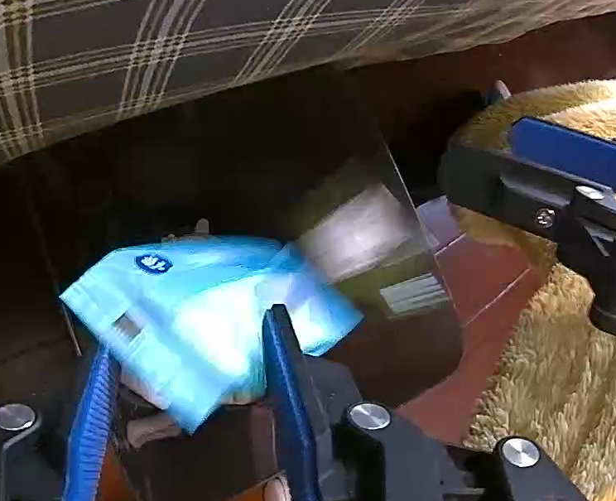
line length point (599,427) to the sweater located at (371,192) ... not in view
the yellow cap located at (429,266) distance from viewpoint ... no yellow cap visible
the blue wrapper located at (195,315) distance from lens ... 103 millimeters
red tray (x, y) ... no red tray visible
